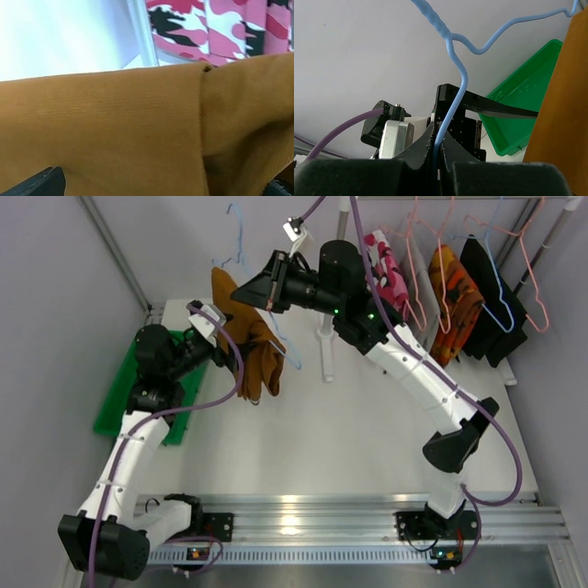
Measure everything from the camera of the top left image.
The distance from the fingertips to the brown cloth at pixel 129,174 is 2.1 centimeters.
